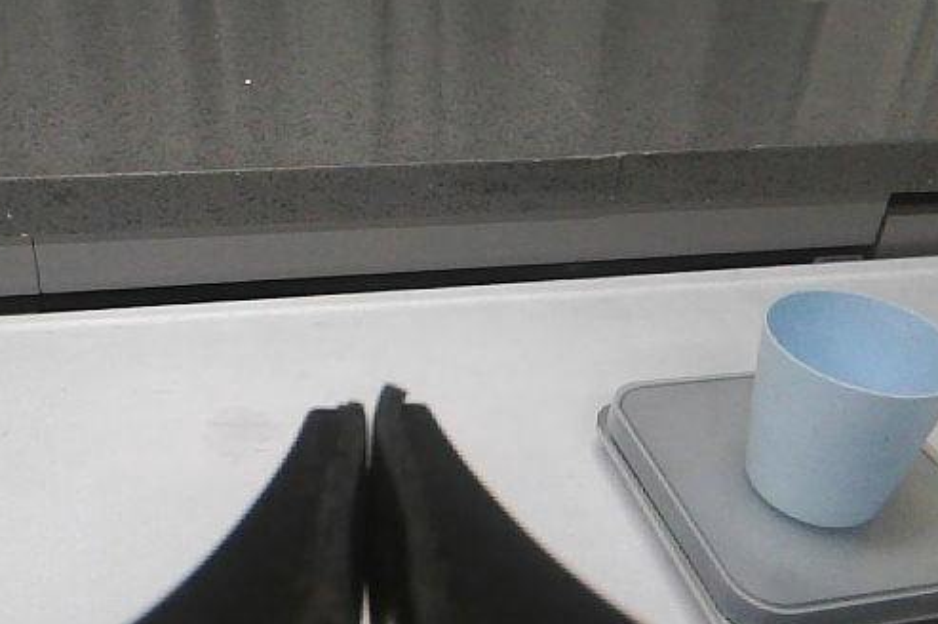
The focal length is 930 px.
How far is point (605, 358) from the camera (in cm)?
57.1
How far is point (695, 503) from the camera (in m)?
0.42
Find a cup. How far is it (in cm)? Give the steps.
Position in the image: (824, 434)
Opposite edges: (827, 525), (873, 297)
Size in the image = √((873 - 827)² + (525 - 297)²) = 233 px
Actual size ≈ 9.9 cm
Depth = focal length × actual size / size in the image = 930 × 9.9 / 233 = 39.5 cm
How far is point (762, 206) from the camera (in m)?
0.65
